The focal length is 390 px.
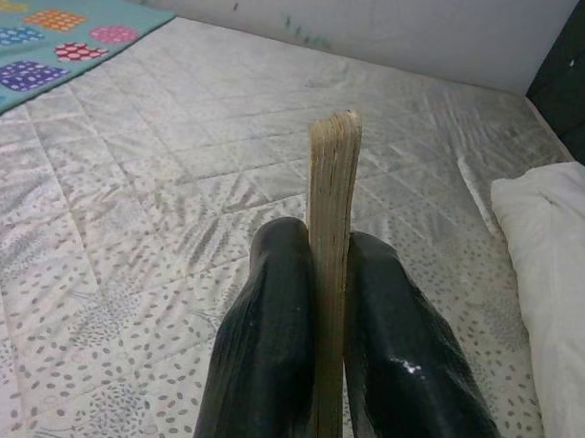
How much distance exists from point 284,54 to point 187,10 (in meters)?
0.406

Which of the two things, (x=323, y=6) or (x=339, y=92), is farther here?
(x=323, y=6)

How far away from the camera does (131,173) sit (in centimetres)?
65.7

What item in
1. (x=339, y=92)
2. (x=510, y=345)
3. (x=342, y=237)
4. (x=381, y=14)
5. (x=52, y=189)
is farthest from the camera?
(x=381, y=14)

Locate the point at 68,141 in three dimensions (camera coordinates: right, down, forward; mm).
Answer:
(-404, -140, 698)

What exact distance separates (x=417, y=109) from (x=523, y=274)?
63.0 centimetres

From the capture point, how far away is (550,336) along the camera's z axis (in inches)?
17.29

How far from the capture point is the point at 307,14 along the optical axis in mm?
1258

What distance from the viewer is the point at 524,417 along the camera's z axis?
17.68 inches

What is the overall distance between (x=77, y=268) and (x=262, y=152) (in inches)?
15.53

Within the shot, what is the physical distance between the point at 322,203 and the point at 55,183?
0.655 metres

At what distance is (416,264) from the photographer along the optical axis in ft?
1.985

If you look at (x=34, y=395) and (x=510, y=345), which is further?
(x=510, y=345)

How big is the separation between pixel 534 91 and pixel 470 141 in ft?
1.463

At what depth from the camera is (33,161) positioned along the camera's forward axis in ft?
2.111

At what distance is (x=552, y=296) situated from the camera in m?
0.470

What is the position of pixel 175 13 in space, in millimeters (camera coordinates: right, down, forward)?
(-396, -697, 1307)

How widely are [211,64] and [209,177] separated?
20.22 inches

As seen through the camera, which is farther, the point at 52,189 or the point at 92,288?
the point at 52,189

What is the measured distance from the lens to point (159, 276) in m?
0.507

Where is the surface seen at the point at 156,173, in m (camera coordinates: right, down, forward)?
(-0.233, -0.078, 0.665)

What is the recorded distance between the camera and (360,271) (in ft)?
0.252

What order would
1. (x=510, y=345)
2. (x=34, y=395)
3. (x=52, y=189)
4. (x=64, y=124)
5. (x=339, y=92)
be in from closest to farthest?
(x=34, y=395) < (x=510, y=345) < (x=52, y=189) < (x=64, y=124) < (x=339, y=92)
